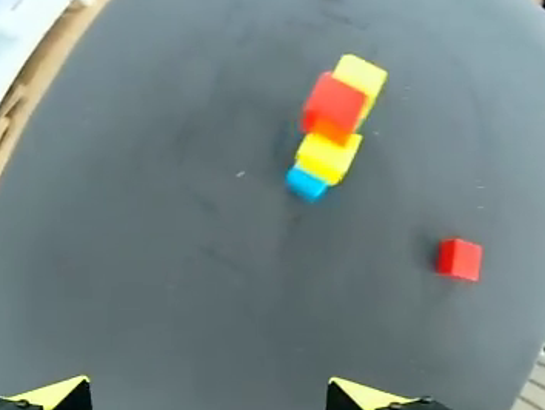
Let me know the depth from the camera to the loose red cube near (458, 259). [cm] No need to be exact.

~25 centimetres

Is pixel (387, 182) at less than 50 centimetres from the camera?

yep

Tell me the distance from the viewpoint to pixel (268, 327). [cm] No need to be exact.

~27 centimetres

